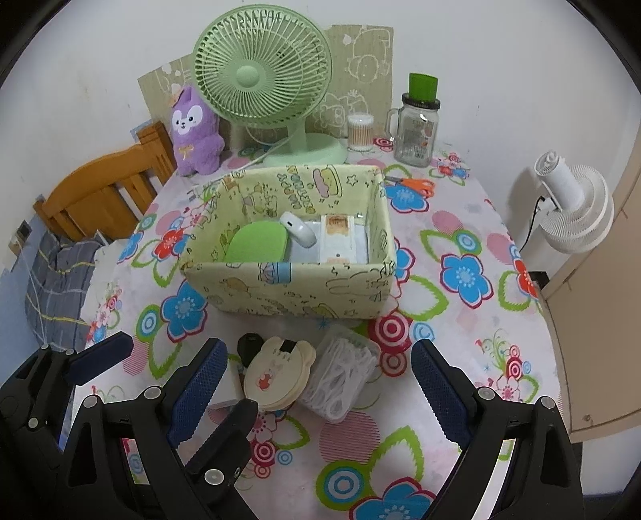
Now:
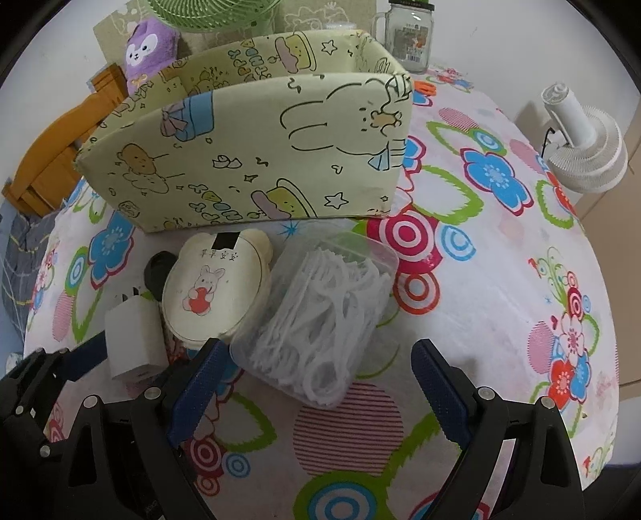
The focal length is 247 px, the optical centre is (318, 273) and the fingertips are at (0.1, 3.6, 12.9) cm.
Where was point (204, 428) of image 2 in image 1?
[266, 436]
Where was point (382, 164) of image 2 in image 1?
[377, 299]
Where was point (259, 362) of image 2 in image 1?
[304, 397]
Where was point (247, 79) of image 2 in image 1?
[291, 201]
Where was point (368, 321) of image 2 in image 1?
[361, 380]
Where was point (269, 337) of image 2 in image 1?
[310, 385]
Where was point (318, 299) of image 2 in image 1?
[337, 368]
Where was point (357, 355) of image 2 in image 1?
[354, 397]
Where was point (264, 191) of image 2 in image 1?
[311, 307]
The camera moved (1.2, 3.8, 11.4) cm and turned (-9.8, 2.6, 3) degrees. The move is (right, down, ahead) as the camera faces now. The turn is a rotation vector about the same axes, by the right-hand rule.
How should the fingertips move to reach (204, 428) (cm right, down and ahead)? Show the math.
Match in image 1: (266, 436)
Lens distortion: too large to triangulate
Depth: about 11.2 cm
Right of the camera: about -6.6 cm
Down from the camera: about 9.0 cm
From the fingertips = (right, down, depth) - fingertips = (-6.6, 9.0, 11.2) - (0.1, 3.6, 12.9) = (-6.7, 5.4, -1.7) cm
Between the fingers? no
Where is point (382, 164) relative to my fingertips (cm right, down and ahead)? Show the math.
Match in image 1: (377, 299)
Lens distortion: too large to triangulate
Depth: about 11.2 cm
Right of the camera: about 3.2 cm
Down from the camera: about -5.5 cm
From the fingertips = (right, down, depth) - fingertips = (3.2, -5.5, 11.2) - (0.1, 3.6, 12.9) = (3.1, -9.1, -1.7) cm
Between the fingers? no
